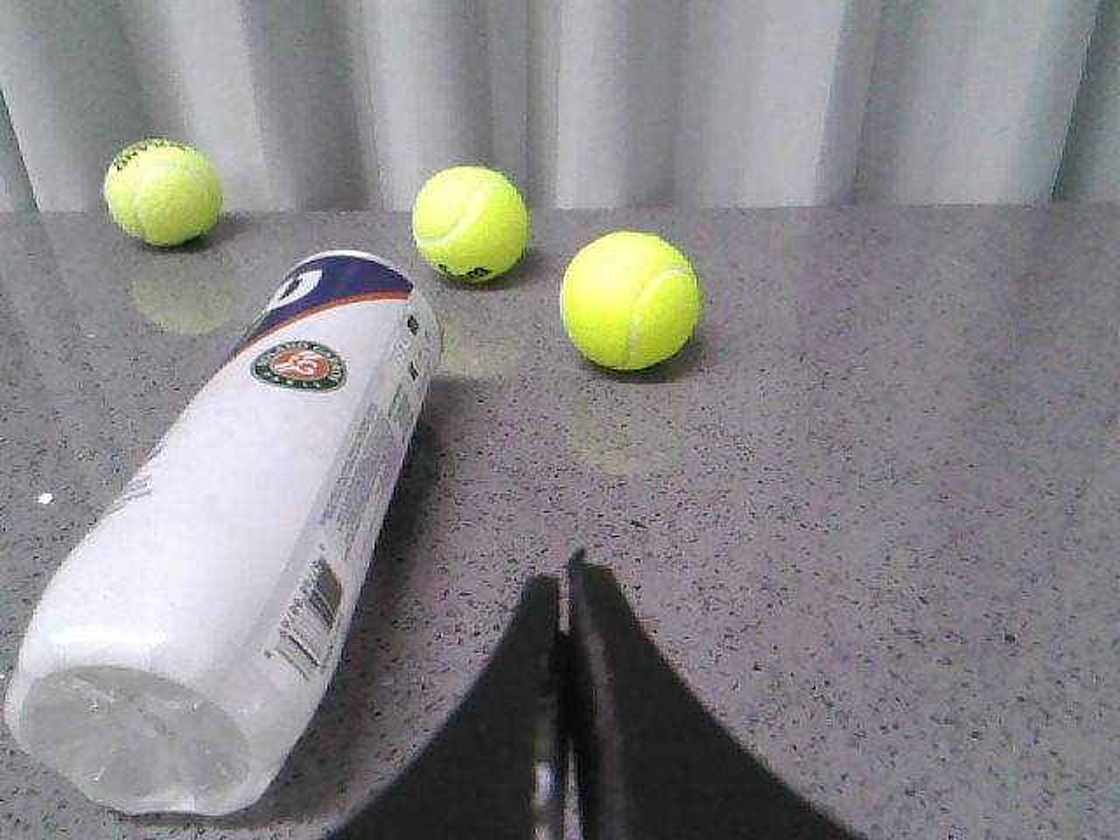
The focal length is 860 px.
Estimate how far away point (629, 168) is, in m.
0.64
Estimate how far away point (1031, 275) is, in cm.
53.4
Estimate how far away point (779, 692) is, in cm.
26.1
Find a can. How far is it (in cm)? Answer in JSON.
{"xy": [181, 651], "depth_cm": 19.3}
